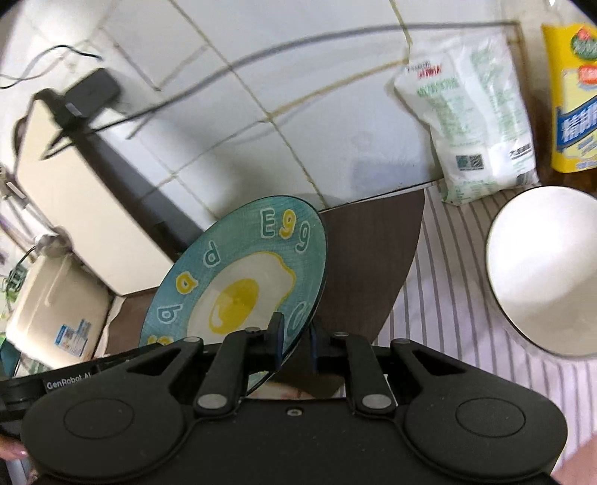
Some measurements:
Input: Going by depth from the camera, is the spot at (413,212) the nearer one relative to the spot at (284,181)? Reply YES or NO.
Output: YES.
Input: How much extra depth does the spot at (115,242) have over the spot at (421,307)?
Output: 7 inches.
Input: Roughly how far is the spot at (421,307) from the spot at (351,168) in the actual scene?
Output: 6 inches.
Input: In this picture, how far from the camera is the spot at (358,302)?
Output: 9 inches.
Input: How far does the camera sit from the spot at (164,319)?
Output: 9 inches.
